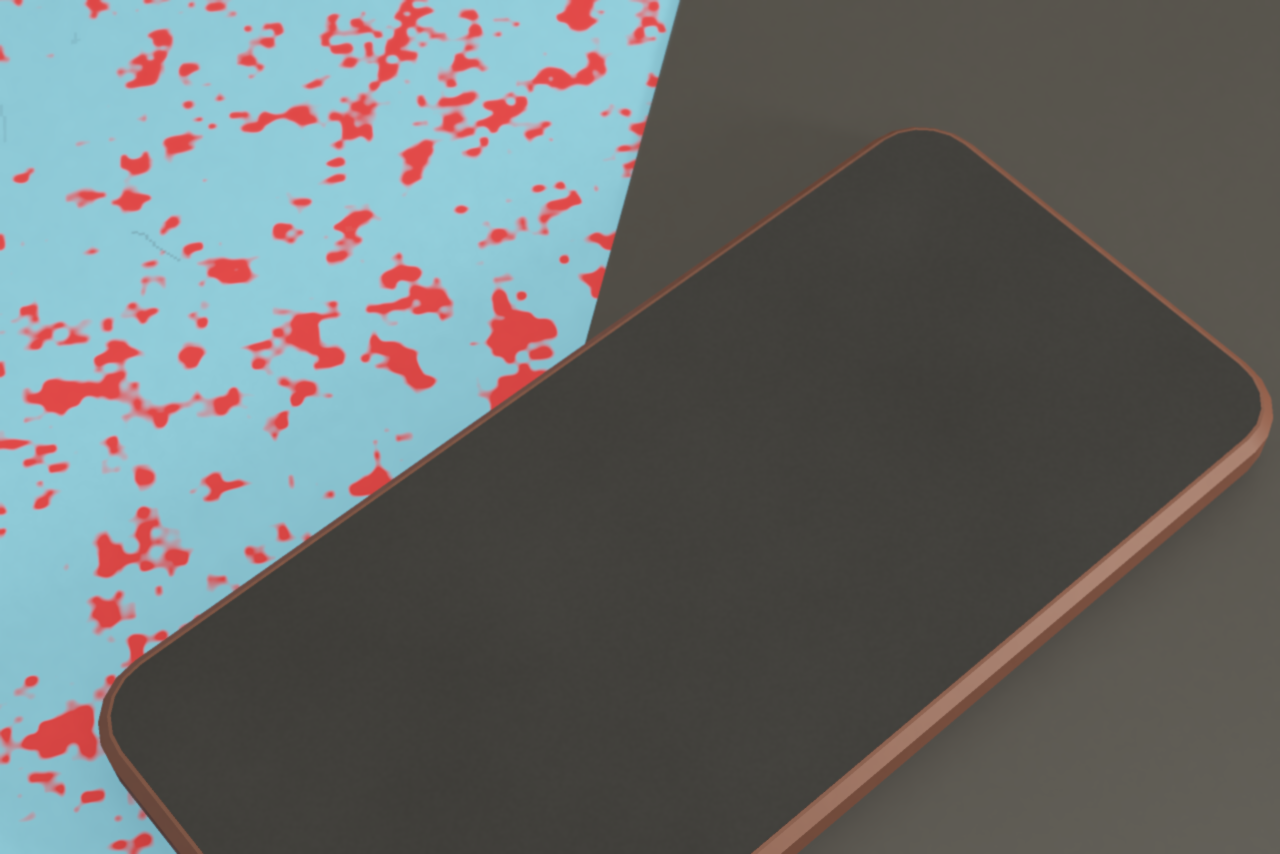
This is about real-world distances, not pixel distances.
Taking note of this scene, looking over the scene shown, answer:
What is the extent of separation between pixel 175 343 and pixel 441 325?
0.039 meters

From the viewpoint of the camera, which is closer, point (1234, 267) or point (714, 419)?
point (714, 419)

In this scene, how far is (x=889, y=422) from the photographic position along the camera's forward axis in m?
0.297

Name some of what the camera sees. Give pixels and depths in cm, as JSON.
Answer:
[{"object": "phone", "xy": [711, 546], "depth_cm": 28.6}]

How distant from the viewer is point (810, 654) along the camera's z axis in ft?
0.909

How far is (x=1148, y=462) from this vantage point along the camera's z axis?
11.51 inches

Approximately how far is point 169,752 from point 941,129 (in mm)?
153

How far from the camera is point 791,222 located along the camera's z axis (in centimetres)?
31.6

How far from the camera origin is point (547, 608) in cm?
28.1

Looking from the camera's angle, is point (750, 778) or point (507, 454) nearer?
point (750, 778)

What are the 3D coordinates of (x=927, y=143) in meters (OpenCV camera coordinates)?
(0.044, -0.043, 0.324)

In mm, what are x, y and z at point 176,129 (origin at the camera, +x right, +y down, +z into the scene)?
(-74, -47, 339)

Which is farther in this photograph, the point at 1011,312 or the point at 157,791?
the point at 1011,312

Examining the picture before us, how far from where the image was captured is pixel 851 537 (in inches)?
11.29

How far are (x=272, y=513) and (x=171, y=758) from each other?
0.140ft

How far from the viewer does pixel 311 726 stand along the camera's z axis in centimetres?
27.3

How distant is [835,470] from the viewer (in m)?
0.292

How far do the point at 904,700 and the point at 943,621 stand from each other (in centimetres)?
1.3
